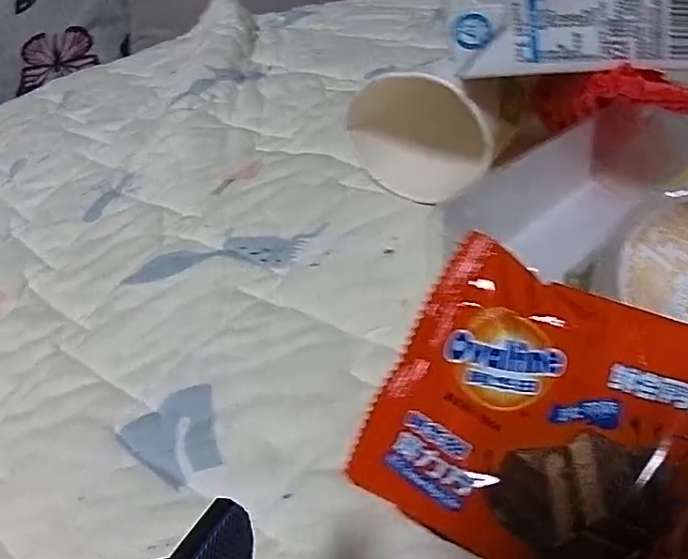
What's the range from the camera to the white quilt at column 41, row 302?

approximately 11.0 inches

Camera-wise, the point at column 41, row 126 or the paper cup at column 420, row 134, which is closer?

the paper cup at column 420, row 134

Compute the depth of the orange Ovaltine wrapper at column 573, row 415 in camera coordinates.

approximately 5.3 inches

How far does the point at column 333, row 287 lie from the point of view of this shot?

approximately 9.3 inches

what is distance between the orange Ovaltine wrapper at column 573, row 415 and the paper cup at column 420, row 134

approximately 6.7 inches

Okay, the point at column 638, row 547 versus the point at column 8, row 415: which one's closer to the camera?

the point at column 638, row 547

